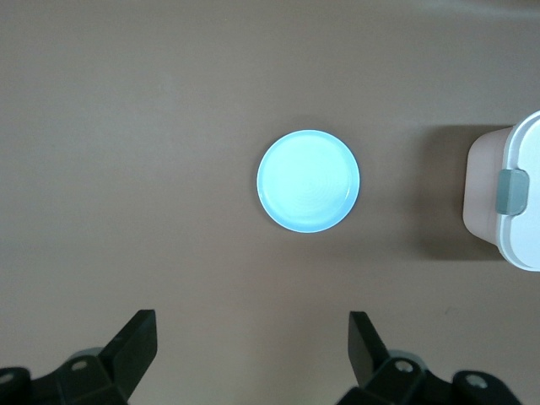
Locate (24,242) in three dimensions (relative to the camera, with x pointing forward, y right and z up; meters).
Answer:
(0.616, -0.473, -0.069)

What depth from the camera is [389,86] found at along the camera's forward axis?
59.1 centimetres

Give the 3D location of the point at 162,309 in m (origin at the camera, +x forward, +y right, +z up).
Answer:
(0.639, -0.216, -0.202)

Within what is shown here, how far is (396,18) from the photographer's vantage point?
576 millimetres

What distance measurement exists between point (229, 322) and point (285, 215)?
0.241 metres

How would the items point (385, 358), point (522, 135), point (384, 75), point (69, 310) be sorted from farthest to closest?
point (69, 310) > point (384, 75) > point (522, 135) > point (385, 358)

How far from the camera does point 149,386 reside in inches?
25.99

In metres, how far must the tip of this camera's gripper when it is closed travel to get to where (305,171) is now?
0.462

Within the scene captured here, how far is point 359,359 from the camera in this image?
13.3 cm

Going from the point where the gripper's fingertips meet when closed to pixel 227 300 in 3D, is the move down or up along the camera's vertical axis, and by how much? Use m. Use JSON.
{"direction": "down", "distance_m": 0.123}

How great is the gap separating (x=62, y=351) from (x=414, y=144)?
31.23 inches

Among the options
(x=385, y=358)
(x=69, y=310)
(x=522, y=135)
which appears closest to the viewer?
(x=385, y=358)

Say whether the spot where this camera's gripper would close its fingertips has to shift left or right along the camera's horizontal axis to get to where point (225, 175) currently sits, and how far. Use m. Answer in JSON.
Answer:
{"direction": "left", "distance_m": 0.077}

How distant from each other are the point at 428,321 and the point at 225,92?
594 mm

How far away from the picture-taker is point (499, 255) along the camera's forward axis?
63.6 cm

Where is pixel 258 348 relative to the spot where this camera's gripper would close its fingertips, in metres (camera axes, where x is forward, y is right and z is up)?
(0.489, -0.018, -0.222)

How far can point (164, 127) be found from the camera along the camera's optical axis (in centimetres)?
59.3

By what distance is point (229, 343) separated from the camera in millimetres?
651

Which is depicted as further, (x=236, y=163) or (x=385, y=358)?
(x=236, y=163)

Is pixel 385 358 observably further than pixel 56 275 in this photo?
No

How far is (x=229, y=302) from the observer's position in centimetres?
63.9

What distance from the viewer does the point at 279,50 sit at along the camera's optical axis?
0.579 meters

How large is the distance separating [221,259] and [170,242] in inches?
3.99

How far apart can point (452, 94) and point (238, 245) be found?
48.5cm

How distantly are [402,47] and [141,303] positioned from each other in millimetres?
685

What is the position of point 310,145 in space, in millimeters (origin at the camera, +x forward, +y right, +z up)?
(596, 69, 110)

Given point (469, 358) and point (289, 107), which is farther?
point (469, 358)
